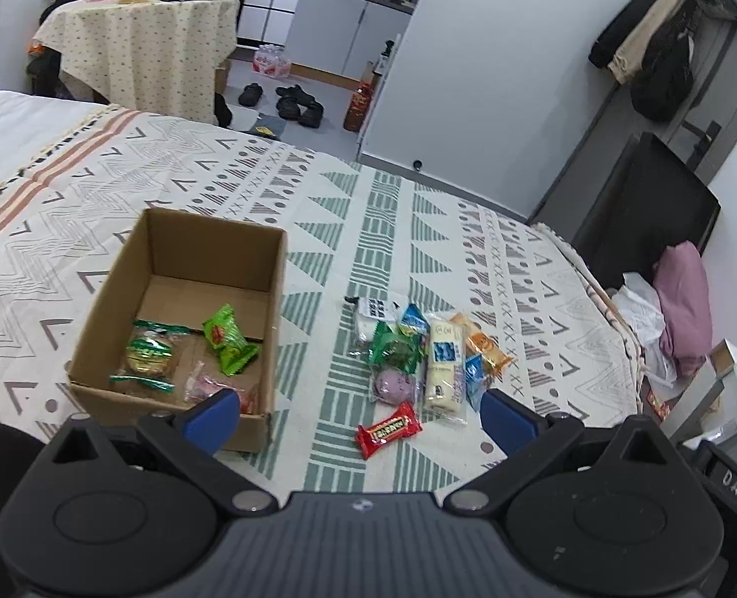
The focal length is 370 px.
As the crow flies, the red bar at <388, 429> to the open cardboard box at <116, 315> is 27.0 cm.
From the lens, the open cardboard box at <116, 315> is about 27.0 cm away.
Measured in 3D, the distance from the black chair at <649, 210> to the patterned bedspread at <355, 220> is 67.3 cm.
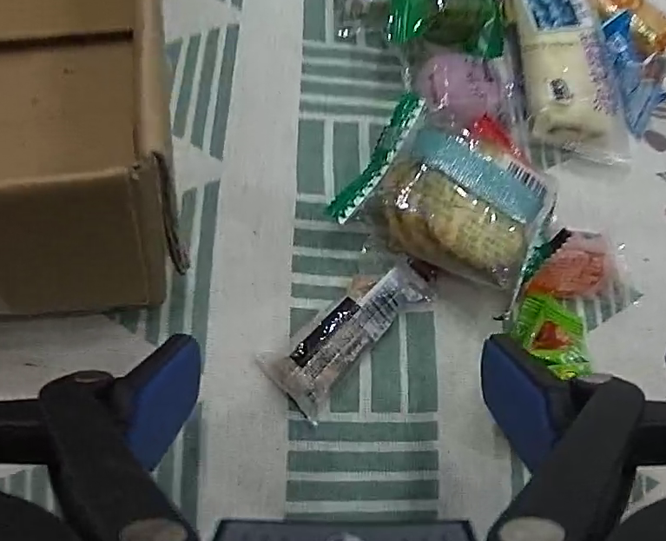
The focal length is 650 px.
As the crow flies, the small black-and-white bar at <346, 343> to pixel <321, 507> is 5.5 cm.
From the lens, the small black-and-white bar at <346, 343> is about 20.8 cm away.
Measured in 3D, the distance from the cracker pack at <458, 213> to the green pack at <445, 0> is 9.6 cm.
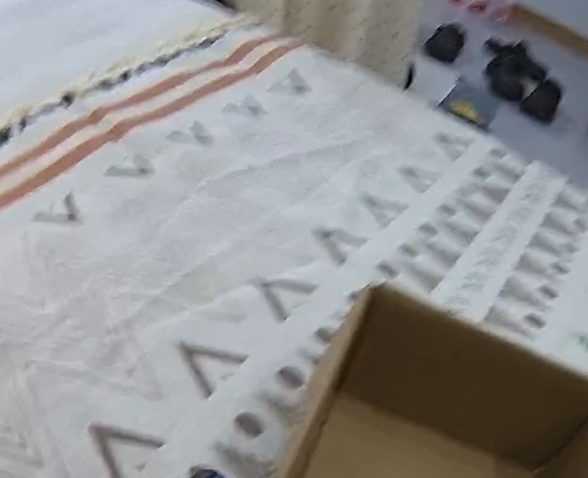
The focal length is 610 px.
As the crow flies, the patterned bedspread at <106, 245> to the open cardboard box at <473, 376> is 27.6 cm.
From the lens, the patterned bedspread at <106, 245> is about 43.5 cm away.
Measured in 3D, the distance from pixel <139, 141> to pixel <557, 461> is 43.4 cm.
